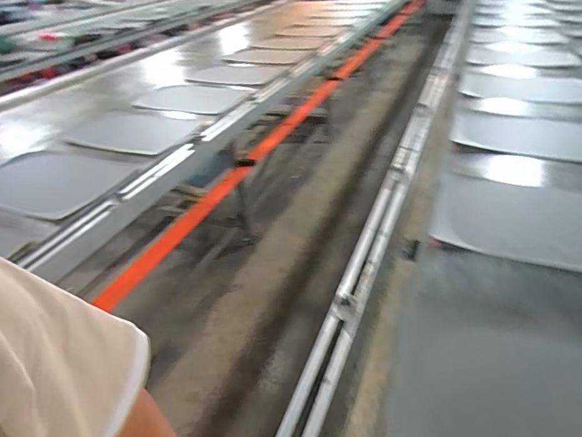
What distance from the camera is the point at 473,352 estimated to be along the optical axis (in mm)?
635

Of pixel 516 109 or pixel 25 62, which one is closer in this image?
pixel 516 109

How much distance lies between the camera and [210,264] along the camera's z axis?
2.133 metres

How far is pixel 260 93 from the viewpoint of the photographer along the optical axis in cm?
192.8

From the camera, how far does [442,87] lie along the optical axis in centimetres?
174.1

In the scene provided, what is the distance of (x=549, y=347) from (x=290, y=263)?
160.1 cm

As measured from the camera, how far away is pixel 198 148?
1.305 meters

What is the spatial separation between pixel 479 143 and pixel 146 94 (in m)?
1.411

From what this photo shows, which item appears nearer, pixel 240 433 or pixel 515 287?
pixel 515 287

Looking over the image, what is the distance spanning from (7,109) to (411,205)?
1620 mm

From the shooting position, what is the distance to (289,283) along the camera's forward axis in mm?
2009

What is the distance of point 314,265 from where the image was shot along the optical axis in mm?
2065

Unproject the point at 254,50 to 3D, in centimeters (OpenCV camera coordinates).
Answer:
(-24.2, -113.2, 257.0)

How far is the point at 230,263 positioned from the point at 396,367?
1649 millimetres

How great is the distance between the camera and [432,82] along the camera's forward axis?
5.781 feet

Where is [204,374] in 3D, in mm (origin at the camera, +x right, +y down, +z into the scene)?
(-364, 654, 1617)

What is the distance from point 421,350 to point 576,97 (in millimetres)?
1346

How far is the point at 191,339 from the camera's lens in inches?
68.34

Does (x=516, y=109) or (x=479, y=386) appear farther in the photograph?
(x=516, y=109)

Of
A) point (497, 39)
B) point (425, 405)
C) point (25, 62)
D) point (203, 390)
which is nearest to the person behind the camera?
point (425, 405)

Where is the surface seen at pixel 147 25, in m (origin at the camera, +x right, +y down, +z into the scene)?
(-0.827, -1.114, 2.238)

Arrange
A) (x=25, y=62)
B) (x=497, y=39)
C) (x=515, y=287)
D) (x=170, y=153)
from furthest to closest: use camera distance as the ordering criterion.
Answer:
(x=497, y=39)
(x=25, y=62)
(x=170, y=153)
(x=515, y=287)

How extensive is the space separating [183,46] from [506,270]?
230.7 centimetres
